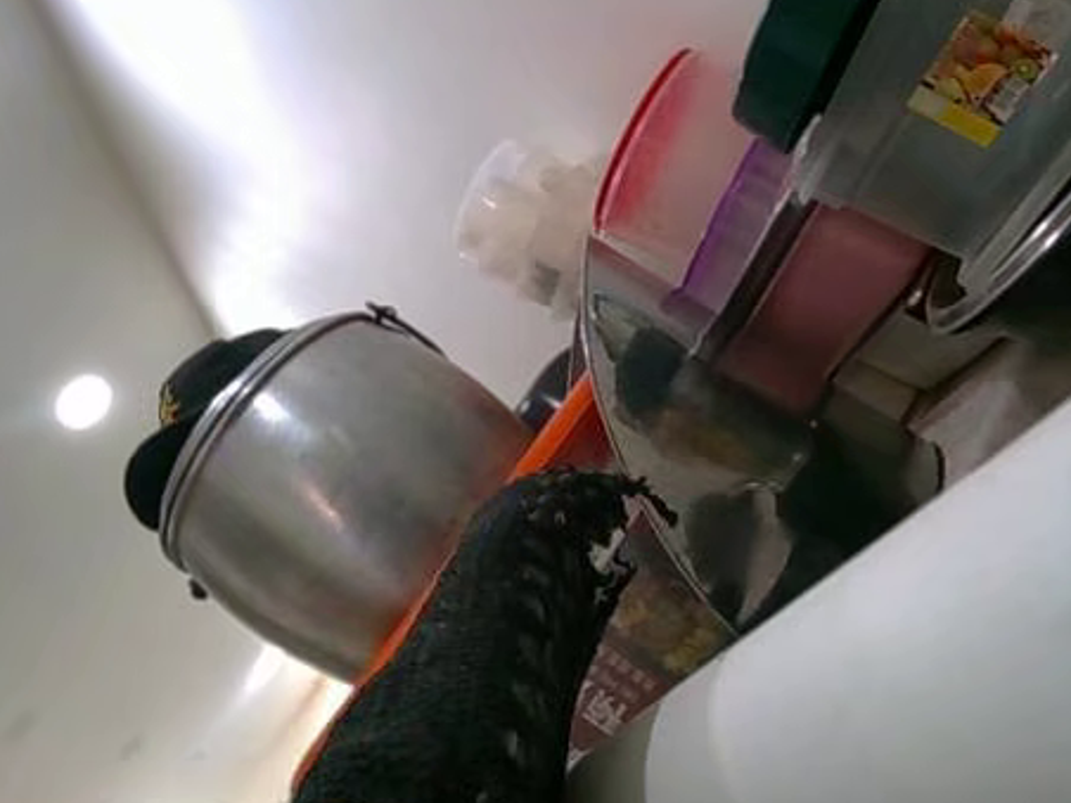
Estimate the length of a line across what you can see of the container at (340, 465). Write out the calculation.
Real size ~ 26.9 cm
Edges: (233, 610), (430, 347)
Size in pixels = sqrt((430 - 233)**2 + (610 - 347)**2) = 329 px
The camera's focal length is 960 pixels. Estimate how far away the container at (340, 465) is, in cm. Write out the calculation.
Depth = focal length * real size / size in pixels = 960 * 26.9 / 329 = 78.5 cm
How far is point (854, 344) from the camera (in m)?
0.818
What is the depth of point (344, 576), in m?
0.734
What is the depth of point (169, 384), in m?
0.844
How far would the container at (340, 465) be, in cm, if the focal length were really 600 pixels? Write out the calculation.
Depth = focal length * real size / size in pixels = 600 * 26.9 / 329 = 49.1 cm
